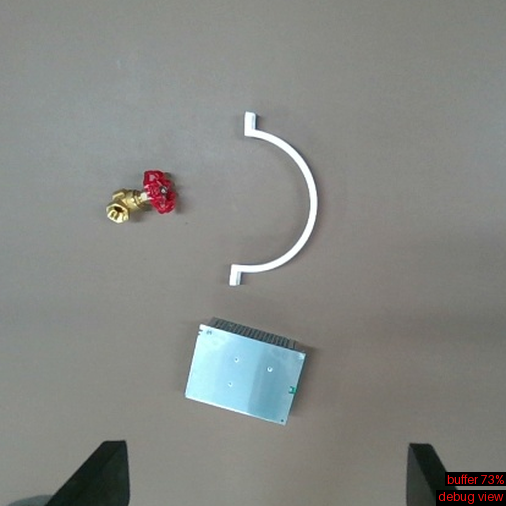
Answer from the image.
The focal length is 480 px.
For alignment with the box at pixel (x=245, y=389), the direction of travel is left.
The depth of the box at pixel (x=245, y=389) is fifty-seven centimetres.
